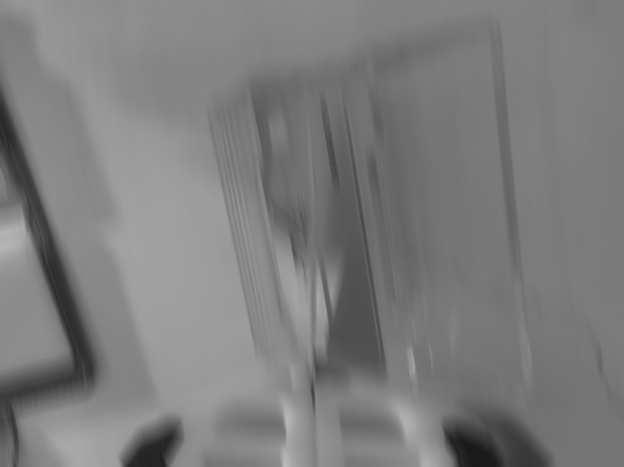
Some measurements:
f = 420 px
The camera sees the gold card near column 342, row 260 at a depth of 13 centimeters.
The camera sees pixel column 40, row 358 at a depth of 16 centimeters.
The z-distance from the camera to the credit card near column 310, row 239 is 13 centimeters.
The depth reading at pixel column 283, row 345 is 18 centimeters.
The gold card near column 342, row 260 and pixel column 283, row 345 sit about 7 centimeters from each other.
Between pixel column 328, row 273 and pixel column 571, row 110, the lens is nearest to pixel column 328, row 273.
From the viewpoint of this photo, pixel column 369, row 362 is 13 centimeters away.
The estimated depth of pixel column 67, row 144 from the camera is 16 centimeters.
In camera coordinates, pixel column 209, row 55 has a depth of 16 centimeters.
